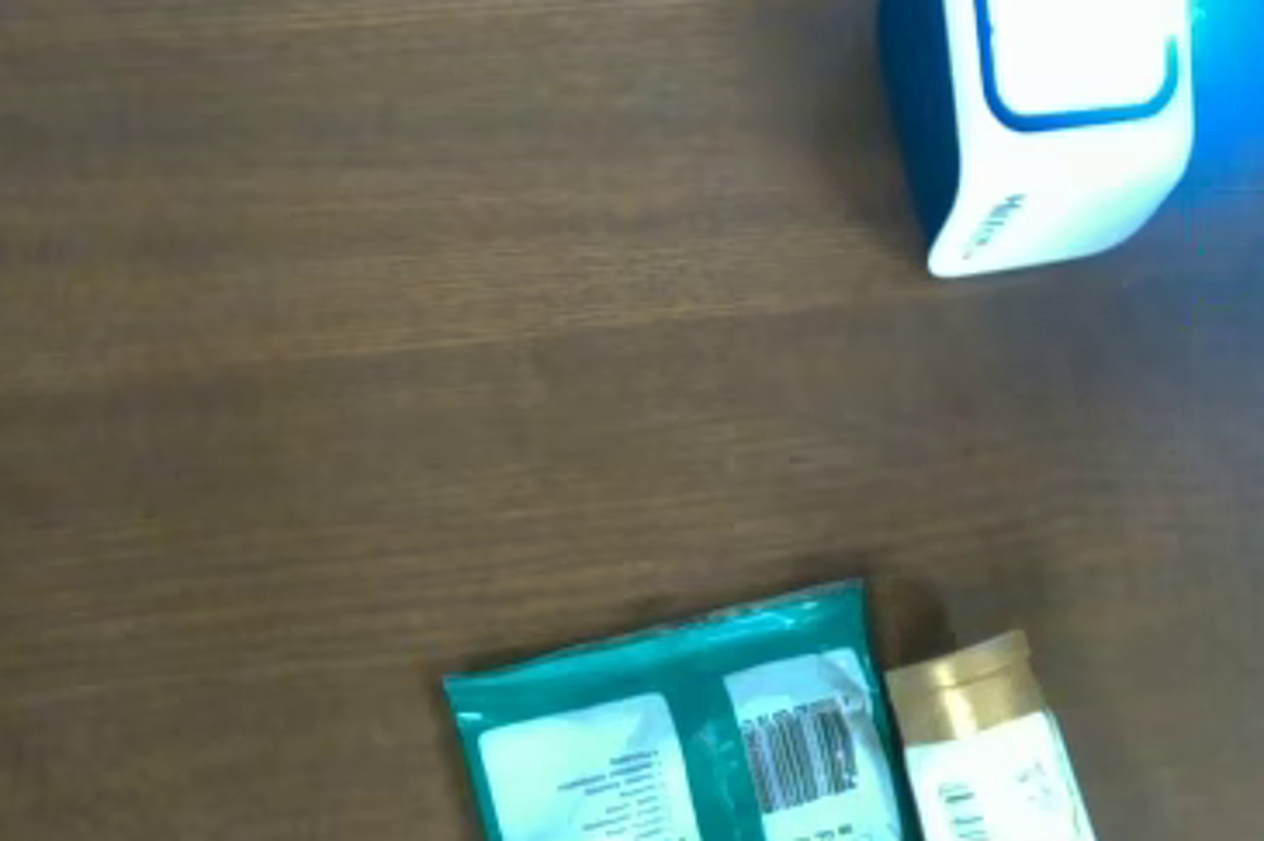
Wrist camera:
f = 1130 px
For the white scanner @ [1030, 50], the stationary target, which direction must the pale green packet @ [683, 773] be moved horizontally in the image?
Right.
If the white scanner @ [1030, 50] were slid to the pale green packet @ [683, 773], which way would it move in the image, down or up?
Down.
From the camera's view, to reach the barcode @ [798, 742], which way must the white scanner @ [1030, 50] travel horizontally?
Left.
Does the barcode @ [798, 742] measure wider than 8 cm? Yes or no?
No.
is the white scanner @ [1030, 50] down or up from the barcode @ [798, 742] in the frame
Up.
